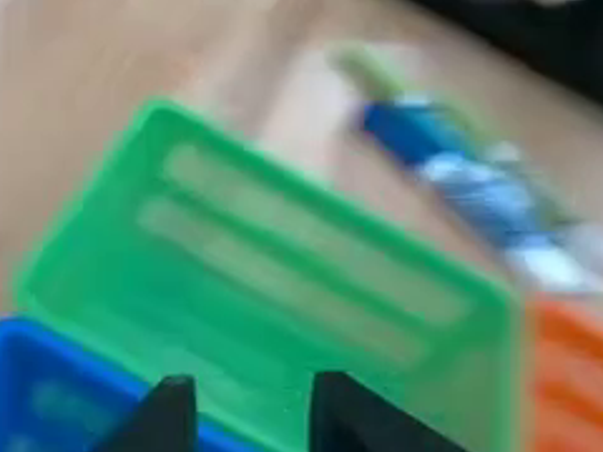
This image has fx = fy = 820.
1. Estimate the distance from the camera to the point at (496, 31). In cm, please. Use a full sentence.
The point at (496, 31) sits 56 centimetres from the camera.
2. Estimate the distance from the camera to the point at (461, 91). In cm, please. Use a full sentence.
The point at (461, 91) sits 50 centimetres from the camera.
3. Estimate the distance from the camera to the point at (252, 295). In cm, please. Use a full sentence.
The point at (252, 295) sits 31 centimetres from the camera.
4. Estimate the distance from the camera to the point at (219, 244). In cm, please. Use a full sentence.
The point at (219, 244) sits 31 centimetres from the camera.
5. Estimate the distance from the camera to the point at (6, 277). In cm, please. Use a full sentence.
The point at (6, 277) sits 27 centimetres from the camera.
